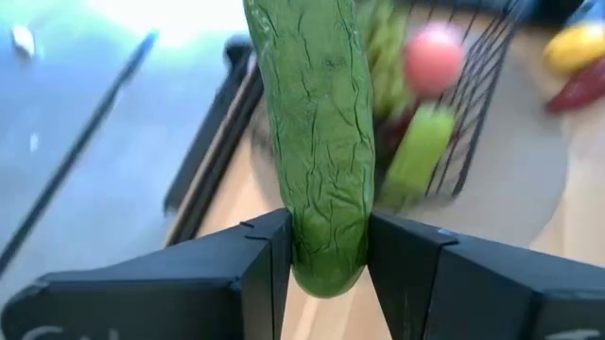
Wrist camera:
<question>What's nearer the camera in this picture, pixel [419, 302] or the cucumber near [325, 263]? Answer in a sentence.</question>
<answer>Pixel [419, 302] sits closer.</answer>
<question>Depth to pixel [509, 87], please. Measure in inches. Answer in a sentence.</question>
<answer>Its depth is about 15.5 in.</answer>
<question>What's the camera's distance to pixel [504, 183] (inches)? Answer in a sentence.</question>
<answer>That's 13.6 in.</answer>
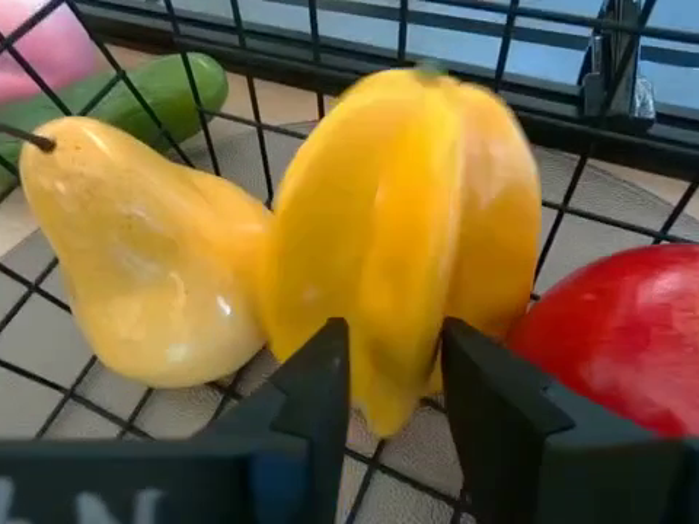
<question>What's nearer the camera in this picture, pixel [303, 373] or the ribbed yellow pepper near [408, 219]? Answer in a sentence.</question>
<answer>Pixel [303, 373] sits closer.</answer>
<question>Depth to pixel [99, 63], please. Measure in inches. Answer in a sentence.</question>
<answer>Its depth is about 10.1 in.</answer>
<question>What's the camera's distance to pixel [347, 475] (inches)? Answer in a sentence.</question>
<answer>That's 5.8 in.</answer>
